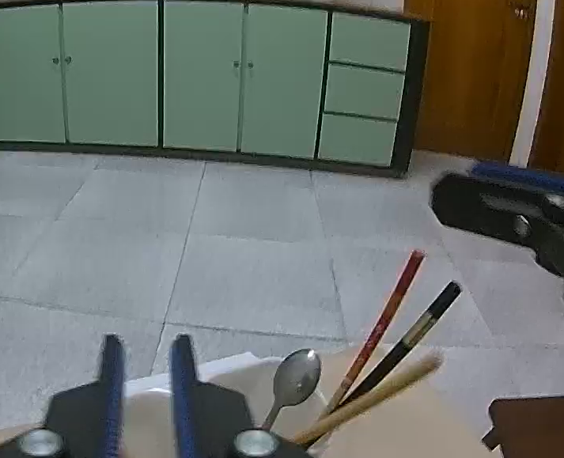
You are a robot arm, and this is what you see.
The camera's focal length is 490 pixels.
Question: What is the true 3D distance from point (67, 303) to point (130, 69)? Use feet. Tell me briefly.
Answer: 4.1 ft

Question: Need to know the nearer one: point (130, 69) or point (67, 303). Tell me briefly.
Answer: Point (67, 303) is in front.

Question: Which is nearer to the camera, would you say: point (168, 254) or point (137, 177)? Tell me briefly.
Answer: Point (168, 254) is nearer.

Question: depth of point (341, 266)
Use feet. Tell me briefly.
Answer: Estimated at 5.3 ft.

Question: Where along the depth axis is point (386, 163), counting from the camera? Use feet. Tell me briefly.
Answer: Looks like 7.6 ft.

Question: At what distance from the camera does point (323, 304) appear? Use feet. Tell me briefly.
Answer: Roughly 4.6 ft from the viewpoint.

